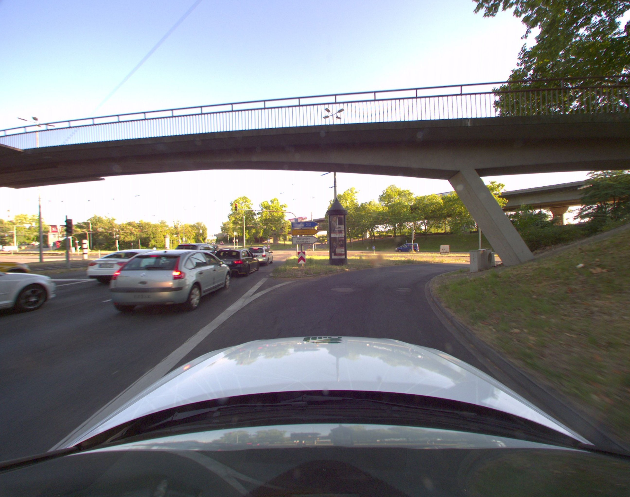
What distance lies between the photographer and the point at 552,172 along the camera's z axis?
997 centimetres

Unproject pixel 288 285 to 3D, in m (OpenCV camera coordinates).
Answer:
(-1.24, 1.55, 9.58)

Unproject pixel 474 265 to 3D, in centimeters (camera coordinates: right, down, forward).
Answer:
(791, 90, 1200)

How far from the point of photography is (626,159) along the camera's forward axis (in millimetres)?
8469

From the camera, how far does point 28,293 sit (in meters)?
5.60

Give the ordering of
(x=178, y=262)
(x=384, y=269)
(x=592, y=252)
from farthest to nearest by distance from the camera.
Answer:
(x=384, y=269), (x=592, y=252), (x=178, y=262)

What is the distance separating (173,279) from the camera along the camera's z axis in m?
5.36

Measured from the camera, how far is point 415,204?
235 ft

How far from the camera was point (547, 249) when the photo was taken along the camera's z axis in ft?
37.7

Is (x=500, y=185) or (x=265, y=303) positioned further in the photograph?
(x=500, y=185)

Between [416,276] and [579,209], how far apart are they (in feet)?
203

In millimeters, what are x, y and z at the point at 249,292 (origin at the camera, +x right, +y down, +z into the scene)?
(-2418, 1563, 8212)

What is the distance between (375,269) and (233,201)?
68736mm

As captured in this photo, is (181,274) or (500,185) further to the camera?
(500,185)

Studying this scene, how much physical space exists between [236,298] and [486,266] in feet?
42.4

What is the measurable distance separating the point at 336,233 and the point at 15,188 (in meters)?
25.7

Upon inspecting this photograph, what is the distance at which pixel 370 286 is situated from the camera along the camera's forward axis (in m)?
9.86

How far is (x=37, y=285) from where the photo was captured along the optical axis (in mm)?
5751

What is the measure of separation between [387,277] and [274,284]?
6286 mm

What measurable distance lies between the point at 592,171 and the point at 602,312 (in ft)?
31.0

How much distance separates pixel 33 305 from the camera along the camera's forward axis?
5.71 m

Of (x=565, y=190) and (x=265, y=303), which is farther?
(x=565, y=190)

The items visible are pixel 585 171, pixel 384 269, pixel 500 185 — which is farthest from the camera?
pixel 500 185
